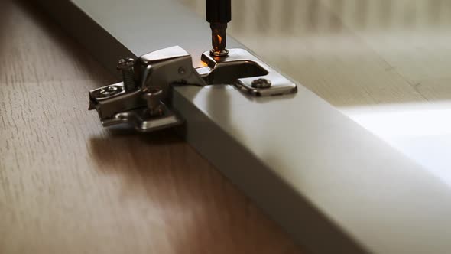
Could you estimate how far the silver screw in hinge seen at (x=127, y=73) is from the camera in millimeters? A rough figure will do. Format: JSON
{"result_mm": 375}

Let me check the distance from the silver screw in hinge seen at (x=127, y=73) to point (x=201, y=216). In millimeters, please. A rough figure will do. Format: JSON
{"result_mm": 76}

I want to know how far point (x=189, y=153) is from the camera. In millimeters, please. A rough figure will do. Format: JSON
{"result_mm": 358}

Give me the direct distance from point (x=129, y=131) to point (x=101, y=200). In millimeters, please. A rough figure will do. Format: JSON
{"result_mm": 49}

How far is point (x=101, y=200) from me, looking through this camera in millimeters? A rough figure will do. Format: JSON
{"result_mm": 328}

